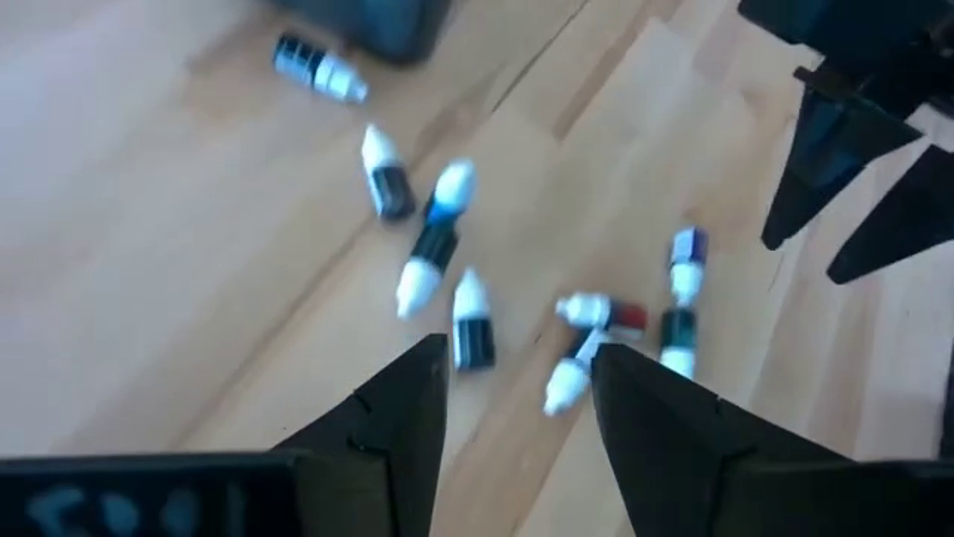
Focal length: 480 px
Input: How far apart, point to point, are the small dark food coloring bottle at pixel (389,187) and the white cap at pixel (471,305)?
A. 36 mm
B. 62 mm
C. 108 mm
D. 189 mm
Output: B. 62 mm
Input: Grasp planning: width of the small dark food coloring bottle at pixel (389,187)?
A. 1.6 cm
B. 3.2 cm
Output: A. 1.6 cm
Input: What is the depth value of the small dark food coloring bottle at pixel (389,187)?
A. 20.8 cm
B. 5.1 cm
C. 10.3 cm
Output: A. 20.8 cm
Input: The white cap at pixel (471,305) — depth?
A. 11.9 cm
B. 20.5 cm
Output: B. 20.5 cm
